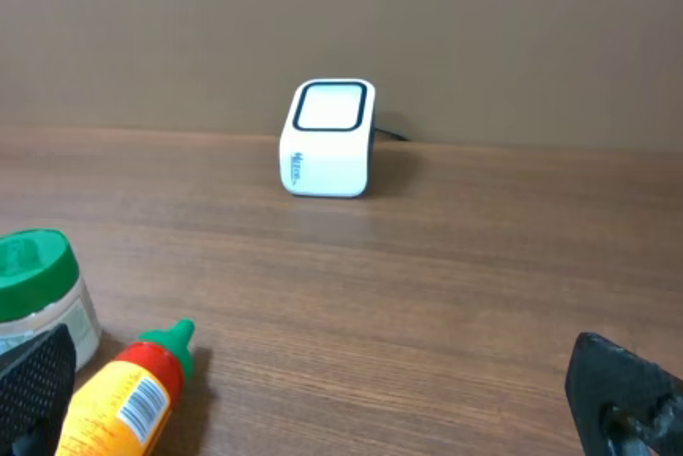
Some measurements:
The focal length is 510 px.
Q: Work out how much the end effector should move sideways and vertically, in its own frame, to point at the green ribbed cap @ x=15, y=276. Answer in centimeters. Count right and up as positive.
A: [-17.9, -10.9]
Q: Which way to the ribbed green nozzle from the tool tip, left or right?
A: left
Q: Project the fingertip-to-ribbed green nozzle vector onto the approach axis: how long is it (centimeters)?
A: 17.1
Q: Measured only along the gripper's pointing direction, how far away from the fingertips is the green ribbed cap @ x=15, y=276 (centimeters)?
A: 17.1
